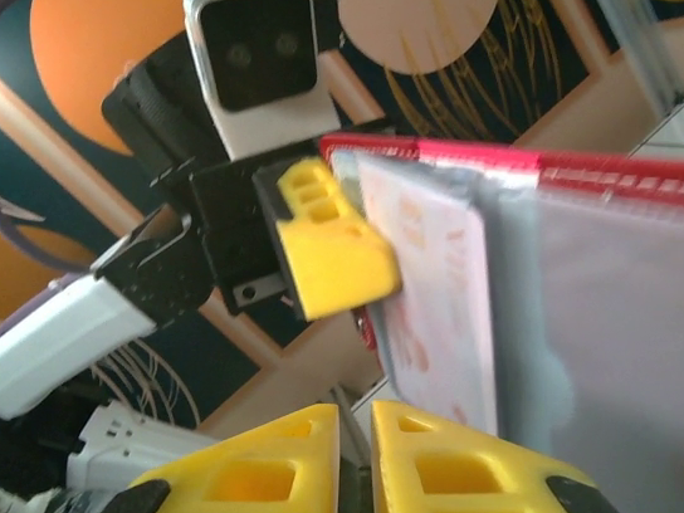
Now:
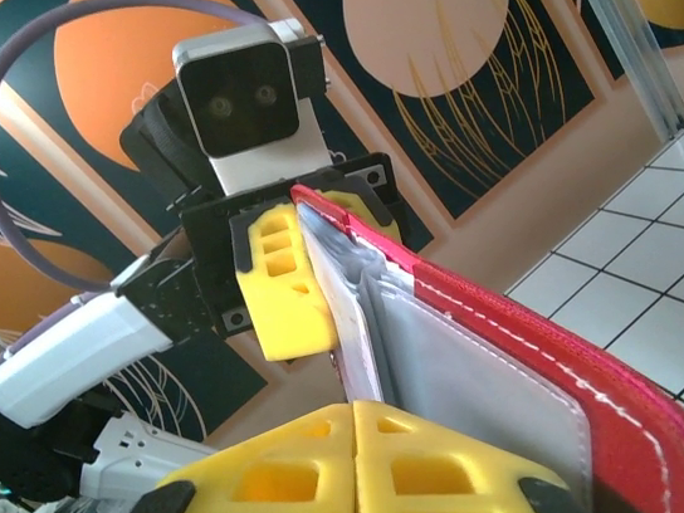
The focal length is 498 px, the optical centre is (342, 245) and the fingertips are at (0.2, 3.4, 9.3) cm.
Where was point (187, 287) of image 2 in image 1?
[171, 267]
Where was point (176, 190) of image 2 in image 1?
[161, 165]
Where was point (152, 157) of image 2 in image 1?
[136, 129]
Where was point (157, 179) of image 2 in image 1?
[142, 152]
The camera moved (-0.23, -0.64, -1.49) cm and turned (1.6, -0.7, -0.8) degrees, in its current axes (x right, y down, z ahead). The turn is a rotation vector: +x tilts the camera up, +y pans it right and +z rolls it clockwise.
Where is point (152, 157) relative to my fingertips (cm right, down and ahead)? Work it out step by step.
Same point in image 1: (136, 129)
Lens distortion: small
Without the rotation = (136, 129) rotated by (-1.6, 0.7, 0.8) degrees = (146, 141)
Shift in y = 141 − 157 = -16 px
Pixels from centre = 141 − 245 = -104 px
Depth = (focal length × move down − pixels from centre × move ahead) ÷ shift = (498 × (-0.64) − (-104) × (-1.49)) ÷ (-16) = (-318.72 − 154.96) ÷ (-16) = -473.68 ÷ (-16) = 29.6 cm
Right of the camera = (x − centre x) × depth ÷ focal length = (152 − 342) × 29.6 ÷ 498 = -11.3 cm
Down from the camera = (y − centre y) × depth ÷ focal length = (157 − 245) × 29.6 ÷ 498 = -5.2 cm
From the fingertips = (right, down, depth) − fingertips = (-11.3, -5.2, 29.6) − (0.2, 3.4, 9.3) = (-11.5, -8.6, 20.3) cm
If I closed now, would that point be between the fingertips? no
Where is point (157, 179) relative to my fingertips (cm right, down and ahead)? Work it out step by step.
Same point in image 1: (142, 152)
Lens distortion: small
Without the rotation = (142, 152) rotated by (-1.6, 0.7, 0.8) degrees = (151, 164)
Shift in y = 164 − 179 = -15 px
Pixels from centre = 164 − 245 = -81 px
Depth = (focal length × move down − pixels from centre × move ahead) ÷ shift = (498 × (-0.64) − (-81) × (-1.49)) ÷ (-15) = (-318.72 − 120.69) ÷ (-15) = -439.41 ÷ (-15) = 29.3 cm
Right of the camera = (x − centre x) × depth ÷ focal length = (157 − 342) × 29.3 ÷ 498 = -10.9 cm
Down from the camera = (y − centre y) × depth ÷ focal length = (179 − 245) × 29.3 ÷ 498 = -3.9 cm
From the fingertips = (right, down, depth) − fingertips = (-10.9, -3.9, 29.3) − (0.2, 3.4, 9.3) = (-11.1, -7.3, 20.0) cm
If I closed now, would that point be between the fingertips? no
